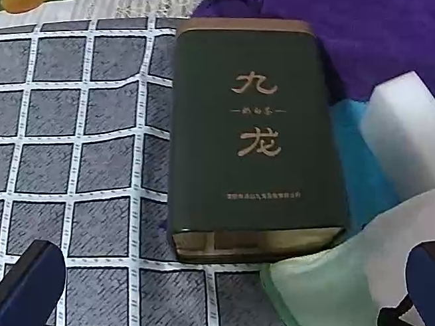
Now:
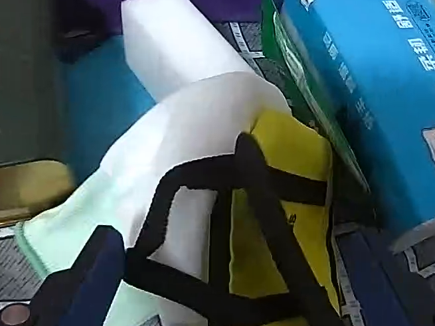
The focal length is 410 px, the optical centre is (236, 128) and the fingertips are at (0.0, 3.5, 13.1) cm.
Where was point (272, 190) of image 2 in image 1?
out of view
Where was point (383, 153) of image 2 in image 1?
out of view
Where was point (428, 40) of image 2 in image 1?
out of view
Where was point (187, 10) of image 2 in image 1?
[433, 104]
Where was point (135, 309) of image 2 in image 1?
out of view
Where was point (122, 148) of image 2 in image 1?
[381, 223]
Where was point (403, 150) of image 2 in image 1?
out of view
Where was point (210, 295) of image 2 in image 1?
out of view
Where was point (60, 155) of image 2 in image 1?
[345, 224]
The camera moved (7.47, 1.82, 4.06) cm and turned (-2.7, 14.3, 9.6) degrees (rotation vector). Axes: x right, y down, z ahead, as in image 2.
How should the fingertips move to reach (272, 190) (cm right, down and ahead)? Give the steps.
Match in image 1: out of view, so can't triangulate
Depth ≈ 12.5 cm
Right of the camera = (x - centre x) · depth / focal length = (272 - 236) · 12.5 / 410 = 1.1 cm
Down from the camera = (y - centre y) · depth / focal length = (190 - 128) · 12.5 / 410 = 1.9 cm
From the fingertips = (right, down, depth) - fingertips = (1.1, 1.9, 12.5) - (0.0, 3.5, 13.1) = (1.1, -1.6, -0.6) cm
Would closing now pinch that exact spot? maybe
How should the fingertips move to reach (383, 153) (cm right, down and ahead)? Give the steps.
Match in image 1: out of view, so can't triangulate
Depth ≈ 16.8 cm
Right of the camera ≈ 6.3 cm
Down from the camera ≈ 1.1 cm
From the fingertips = (right, down, depth) - fingertips = (6.3, 1.1, 16.8) - (0.0, 3.5, 13.1) = (6.3, -2.4, 3.7) cm
Would closing now pinch that exact spot? no
